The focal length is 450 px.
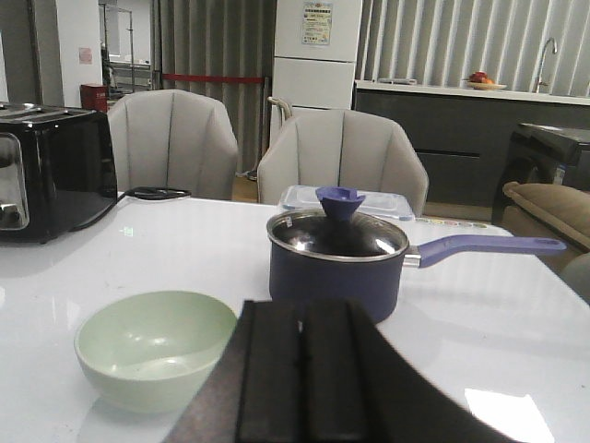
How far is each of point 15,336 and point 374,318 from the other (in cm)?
37.6

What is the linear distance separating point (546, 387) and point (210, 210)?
60.0cm

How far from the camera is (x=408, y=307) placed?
1.860 ft

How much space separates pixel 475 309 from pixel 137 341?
40.1 cm

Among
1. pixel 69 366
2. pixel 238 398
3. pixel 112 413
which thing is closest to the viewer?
pixel 238 398

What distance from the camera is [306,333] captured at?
0.325 feet

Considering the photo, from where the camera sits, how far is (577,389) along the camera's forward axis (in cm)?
44.1

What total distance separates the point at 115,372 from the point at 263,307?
1.207ft

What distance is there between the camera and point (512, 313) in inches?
22.50

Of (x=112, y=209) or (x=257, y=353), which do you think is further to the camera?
(x=112, y=209)

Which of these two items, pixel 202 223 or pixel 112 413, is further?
pixel 202 223

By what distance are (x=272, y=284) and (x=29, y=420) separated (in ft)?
0.908

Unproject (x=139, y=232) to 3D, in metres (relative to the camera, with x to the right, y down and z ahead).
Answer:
(-0.247, 0.034, 0.737)

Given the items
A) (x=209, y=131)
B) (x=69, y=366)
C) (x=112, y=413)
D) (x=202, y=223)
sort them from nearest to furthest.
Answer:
1. (x=112, y=413)
2. (x=69, y=366)
3. (x=202, y=223)
4. (x=209, y=131)

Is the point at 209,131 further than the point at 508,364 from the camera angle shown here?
Yes

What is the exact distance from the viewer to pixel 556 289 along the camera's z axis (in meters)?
0.646

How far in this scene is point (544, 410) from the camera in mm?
410

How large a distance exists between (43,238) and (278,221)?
368 millimetres

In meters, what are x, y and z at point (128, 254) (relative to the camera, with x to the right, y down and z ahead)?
(-0.237, 0.063, 0.661)

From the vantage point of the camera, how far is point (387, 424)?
0.071 meters

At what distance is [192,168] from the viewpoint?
139.4cm

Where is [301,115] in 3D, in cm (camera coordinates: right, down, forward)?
(3.1, -30.0, 143.3)

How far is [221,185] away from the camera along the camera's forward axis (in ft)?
4.459
